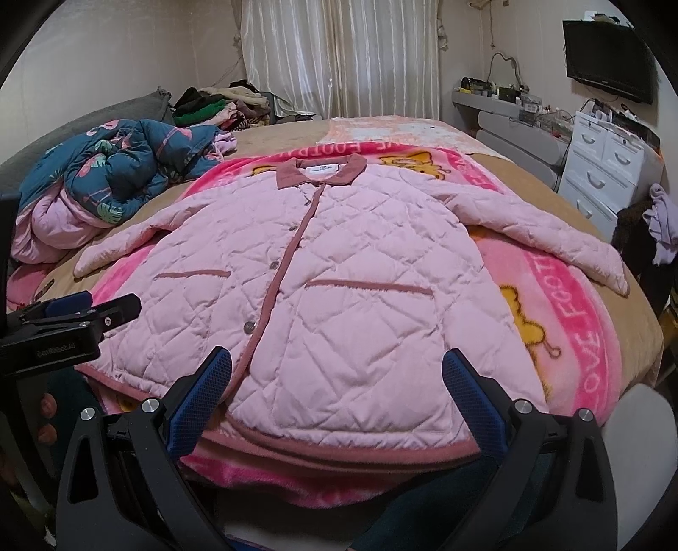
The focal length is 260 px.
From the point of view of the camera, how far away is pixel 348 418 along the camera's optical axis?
0.591 feet

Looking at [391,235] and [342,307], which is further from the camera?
[391,235]

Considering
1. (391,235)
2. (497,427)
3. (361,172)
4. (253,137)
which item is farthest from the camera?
(253,137)

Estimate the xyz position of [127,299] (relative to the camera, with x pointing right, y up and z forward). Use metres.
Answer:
(-0.145, -0.015, 0.136)

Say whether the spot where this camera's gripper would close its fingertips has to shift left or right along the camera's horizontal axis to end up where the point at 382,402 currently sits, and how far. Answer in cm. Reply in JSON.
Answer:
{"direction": "right", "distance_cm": 3.4}

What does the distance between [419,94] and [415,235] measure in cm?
279.8

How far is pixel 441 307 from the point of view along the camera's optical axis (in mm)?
256

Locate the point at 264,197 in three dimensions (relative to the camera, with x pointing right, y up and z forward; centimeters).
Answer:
(-15.5, 17.3, 52.3)

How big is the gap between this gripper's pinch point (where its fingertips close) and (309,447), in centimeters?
11.3

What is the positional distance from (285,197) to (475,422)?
0.516 m

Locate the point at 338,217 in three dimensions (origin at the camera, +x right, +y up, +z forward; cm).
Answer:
(0.2, 10.1, 42.2)

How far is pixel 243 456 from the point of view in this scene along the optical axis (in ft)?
0.673

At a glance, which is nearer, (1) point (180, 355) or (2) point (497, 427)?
(2) point (497, 427)

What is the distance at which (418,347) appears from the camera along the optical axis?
0.217m

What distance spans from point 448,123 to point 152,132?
9.592ft

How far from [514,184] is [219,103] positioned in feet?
7.614

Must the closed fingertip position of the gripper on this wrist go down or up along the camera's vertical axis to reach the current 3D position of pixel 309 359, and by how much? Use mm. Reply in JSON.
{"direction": "down", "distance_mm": 33}

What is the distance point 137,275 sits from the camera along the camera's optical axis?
0.344m

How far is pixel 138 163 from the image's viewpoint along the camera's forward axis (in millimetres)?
687

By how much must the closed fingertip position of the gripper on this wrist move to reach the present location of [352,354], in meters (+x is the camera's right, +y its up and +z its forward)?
(0.012, -0.029, 0.086)

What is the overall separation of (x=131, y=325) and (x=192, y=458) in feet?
0.618

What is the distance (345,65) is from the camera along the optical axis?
6.649ft

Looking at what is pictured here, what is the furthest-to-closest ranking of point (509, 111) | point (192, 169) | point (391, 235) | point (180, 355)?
point (509, 111)
point (192, 169)
point (391, 235)
point (180, 355)

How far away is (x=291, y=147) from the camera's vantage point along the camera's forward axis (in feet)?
3.323

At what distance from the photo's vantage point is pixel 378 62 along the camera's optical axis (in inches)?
79.07

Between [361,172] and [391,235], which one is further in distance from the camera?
[361,172]

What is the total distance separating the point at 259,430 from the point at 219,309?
0.142 metres
